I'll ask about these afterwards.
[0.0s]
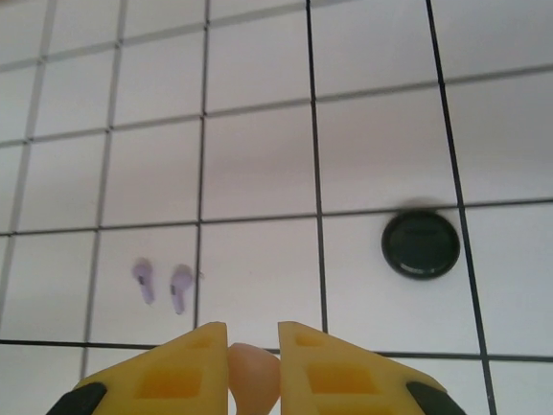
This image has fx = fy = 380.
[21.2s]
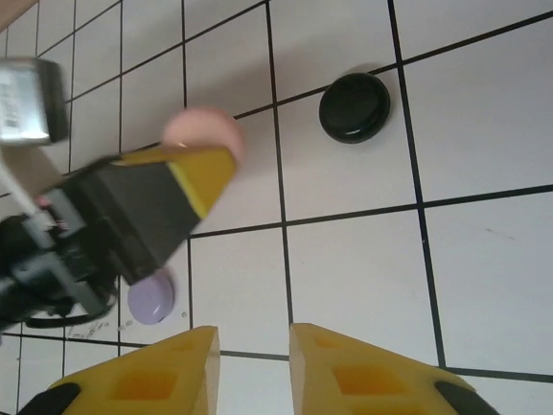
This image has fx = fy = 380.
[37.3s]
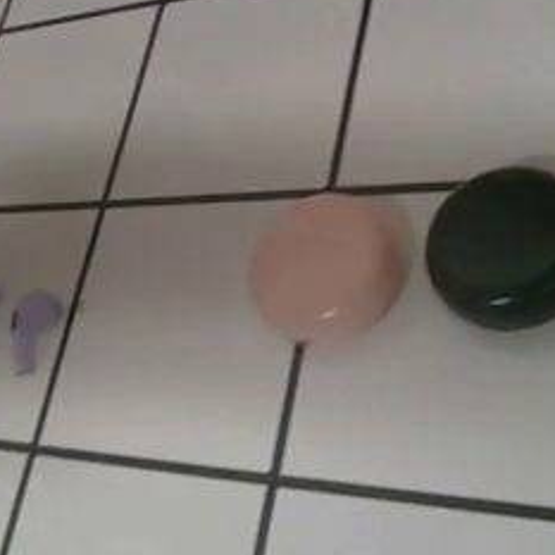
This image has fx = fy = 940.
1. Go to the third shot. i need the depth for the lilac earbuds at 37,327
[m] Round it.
0.36 metres
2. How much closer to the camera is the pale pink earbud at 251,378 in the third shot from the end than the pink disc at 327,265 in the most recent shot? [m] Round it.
0.20 metres
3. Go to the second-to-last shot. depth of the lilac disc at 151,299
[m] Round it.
0.35 metres
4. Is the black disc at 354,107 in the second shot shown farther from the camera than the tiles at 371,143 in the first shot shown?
No
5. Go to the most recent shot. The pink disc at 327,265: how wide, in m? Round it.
0.05 metres
